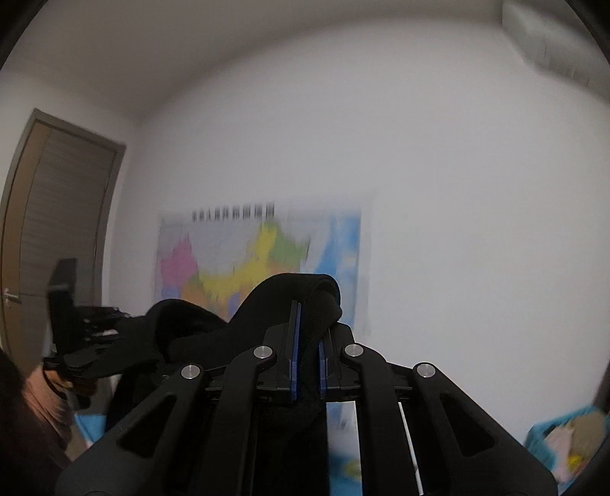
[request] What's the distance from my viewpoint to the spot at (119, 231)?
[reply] 123.2 cm.
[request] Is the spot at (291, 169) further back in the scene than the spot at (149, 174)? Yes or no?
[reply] No.
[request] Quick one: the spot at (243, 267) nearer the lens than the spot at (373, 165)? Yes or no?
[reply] No.
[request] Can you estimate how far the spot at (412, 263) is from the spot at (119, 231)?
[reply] 167.1 cm.
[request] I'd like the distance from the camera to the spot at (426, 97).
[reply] 57.5 cm.
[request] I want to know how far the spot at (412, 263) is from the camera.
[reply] 53.3 cm.
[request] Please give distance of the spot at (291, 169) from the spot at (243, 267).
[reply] 35.1 cm.
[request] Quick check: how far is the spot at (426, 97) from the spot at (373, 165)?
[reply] 32.8 cm.
